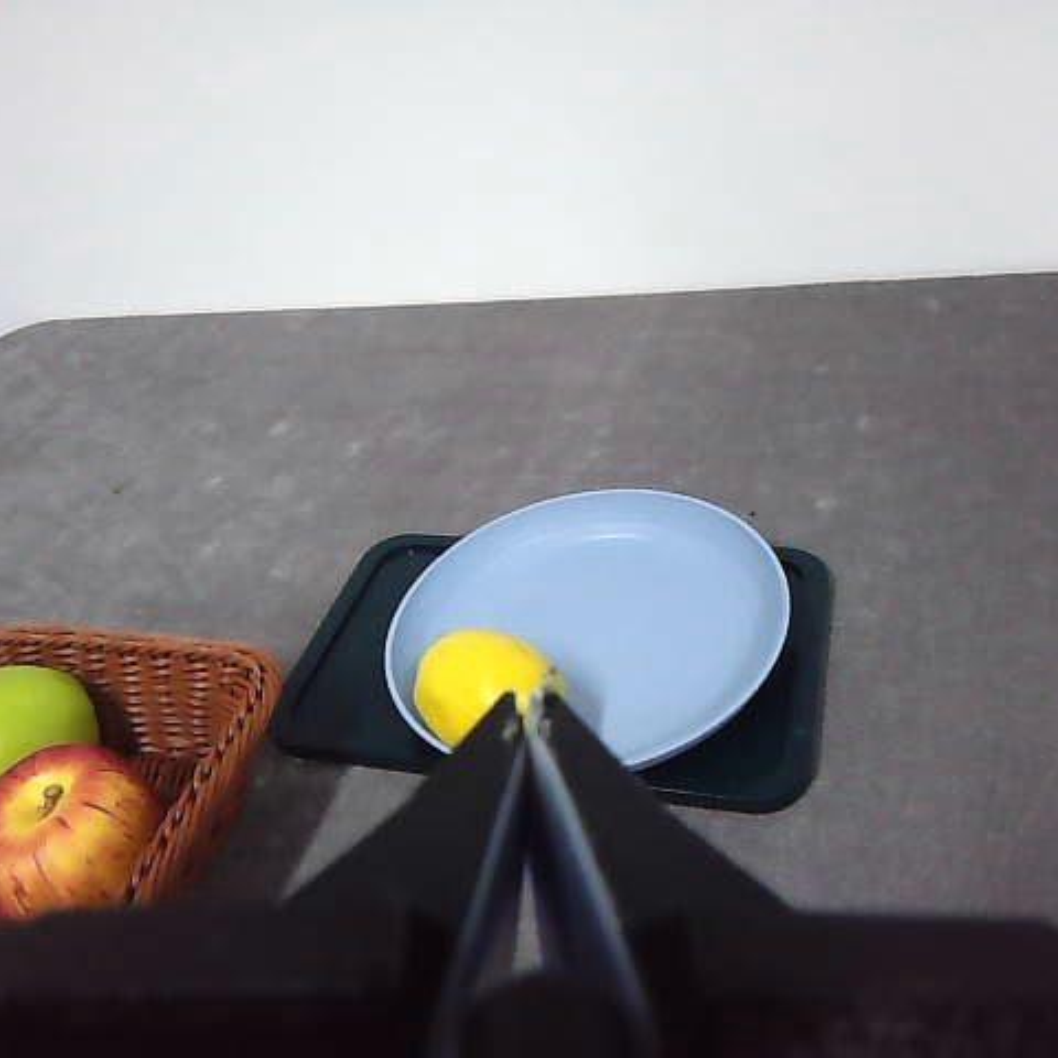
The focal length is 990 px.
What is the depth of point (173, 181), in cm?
87.2
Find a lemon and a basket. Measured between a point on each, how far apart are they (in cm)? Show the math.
Lemon: pixel (472, 675), depth ≈ 42.6 cm
Basket: pixel (184, 693), depth ≈ 47.5 cm
Gap in the image plane ≈ 14.1 cm
Depth gap = 47.5 − 42.6 = 4.9 cm
Total distance = √(gap in the image plane² + depth gap²) = √(14.1² + 4.9²) = 14.9 cm
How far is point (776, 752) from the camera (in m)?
0.43
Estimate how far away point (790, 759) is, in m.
0.42
